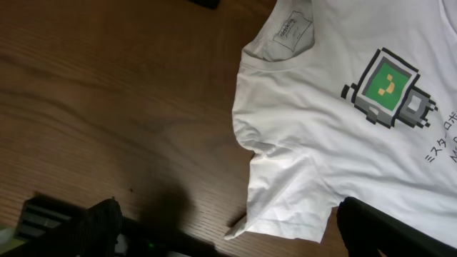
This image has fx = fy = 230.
Could you tell me how far to the left or right the T-shirt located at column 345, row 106 is from the fingers? Spell it out.
eighteen centimetres right
Along the direction of approach, how far does the T-shirt lie ahead of the tips? Spell it out.
twenty-six centimetres
